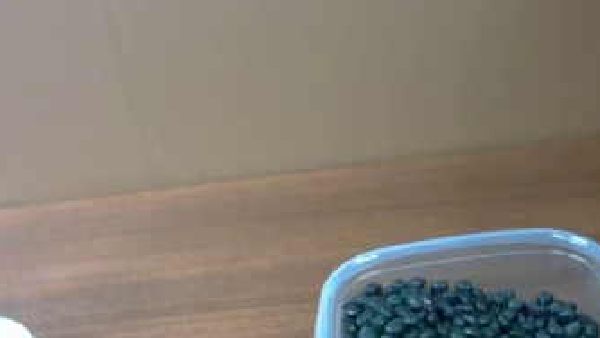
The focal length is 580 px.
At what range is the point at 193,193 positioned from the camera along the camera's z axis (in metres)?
0.646

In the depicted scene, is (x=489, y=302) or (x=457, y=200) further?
(x=457, y=200)

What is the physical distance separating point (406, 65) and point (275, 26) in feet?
0.457

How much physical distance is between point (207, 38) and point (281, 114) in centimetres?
10.6

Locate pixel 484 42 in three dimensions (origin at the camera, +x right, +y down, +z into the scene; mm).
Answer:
(192, -132, 585)

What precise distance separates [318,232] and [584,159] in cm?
28.2

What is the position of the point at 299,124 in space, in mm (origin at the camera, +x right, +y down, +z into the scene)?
(2, -47, 638)

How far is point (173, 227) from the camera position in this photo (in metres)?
0.577

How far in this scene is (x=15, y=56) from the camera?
63.0 cm

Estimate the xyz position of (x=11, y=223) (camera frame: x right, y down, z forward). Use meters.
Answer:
(-0.293, 0.057, 0.652)

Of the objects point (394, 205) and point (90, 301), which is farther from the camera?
point (394, 205)

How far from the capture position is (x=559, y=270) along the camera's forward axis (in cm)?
31.9

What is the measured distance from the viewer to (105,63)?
2.054ft

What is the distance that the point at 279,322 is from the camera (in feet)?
1.361

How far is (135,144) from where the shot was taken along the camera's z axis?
0.660 m

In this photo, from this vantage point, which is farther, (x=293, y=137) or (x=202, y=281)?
(x=293, y=137)

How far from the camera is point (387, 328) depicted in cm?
28.9

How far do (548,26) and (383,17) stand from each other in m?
0.172

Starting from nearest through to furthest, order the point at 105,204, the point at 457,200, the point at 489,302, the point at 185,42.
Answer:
the point at 489,302 → the point at 457,200 → the point at 185,42 → the point at 105,204

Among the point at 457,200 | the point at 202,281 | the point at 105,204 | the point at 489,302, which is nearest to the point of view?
the point at 489,302

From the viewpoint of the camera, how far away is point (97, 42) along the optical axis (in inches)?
24.32

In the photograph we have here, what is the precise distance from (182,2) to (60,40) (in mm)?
129

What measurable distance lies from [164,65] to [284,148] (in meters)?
0.149
